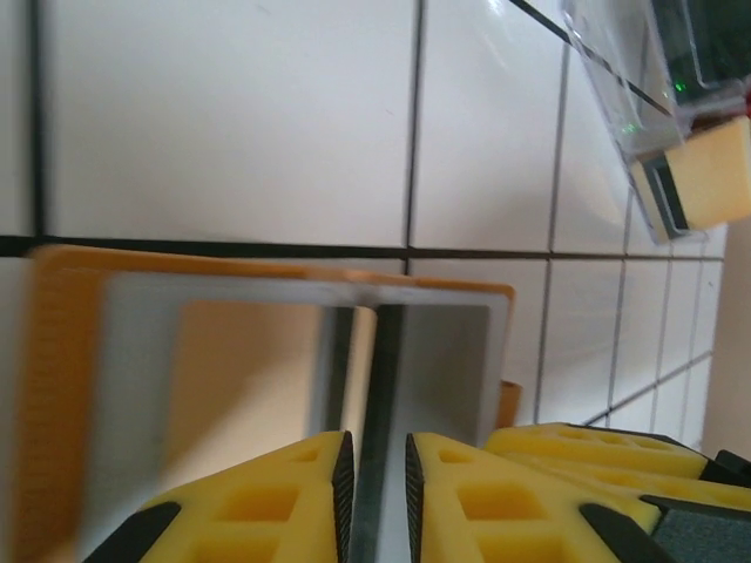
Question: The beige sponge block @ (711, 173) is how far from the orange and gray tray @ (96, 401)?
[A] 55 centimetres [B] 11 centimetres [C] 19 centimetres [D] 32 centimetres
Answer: [D] 32 centimetres

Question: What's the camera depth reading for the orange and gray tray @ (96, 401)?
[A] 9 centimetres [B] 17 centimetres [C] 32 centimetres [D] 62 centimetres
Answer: [A] 9 centimetres

